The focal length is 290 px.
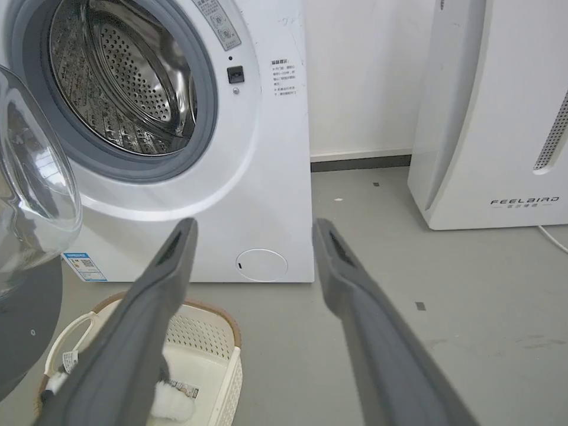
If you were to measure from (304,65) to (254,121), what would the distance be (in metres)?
0.109

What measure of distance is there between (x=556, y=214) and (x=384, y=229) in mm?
381

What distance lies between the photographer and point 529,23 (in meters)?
0.475

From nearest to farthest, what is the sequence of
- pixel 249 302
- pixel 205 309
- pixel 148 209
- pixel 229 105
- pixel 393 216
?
pixel 229 105 → pixel 205 309 → pixel 148 209 → pixel 249 302 → pixel 393 216

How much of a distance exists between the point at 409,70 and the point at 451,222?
43.5cm

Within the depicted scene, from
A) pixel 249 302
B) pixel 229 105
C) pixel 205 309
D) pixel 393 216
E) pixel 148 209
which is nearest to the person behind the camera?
pixel 229 105

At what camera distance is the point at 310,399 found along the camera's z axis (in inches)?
20.41

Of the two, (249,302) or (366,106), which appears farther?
(366,106)

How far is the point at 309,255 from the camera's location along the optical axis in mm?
613

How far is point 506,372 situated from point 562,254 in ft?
1.167

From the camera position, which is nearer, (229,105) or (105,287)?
(229,105)

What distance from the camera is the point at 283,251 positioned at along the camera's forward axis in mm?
610

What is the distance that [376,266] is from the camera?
0.736m

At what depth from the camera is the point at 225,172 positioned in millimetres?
509

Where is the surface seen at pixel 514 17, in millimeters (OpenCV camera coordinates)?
(357, -304, 471)

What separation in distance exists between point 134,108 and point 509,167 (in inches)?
35.04

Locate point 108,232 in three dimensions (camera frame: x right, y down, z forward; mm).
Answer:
(-384, 43, 595)

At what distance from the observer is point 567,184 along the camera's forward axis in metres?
0.674

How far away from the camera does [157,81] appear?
29.83 inches

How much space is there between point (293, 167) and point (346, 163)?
60.8 cm

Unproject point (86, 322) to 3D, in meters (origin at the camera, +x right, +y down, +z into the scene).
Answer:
(-0.474, 0.263, 0.642)

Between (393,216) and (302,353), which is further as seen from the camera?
(393,216)

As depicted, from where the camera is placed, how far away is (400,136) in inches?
38.63
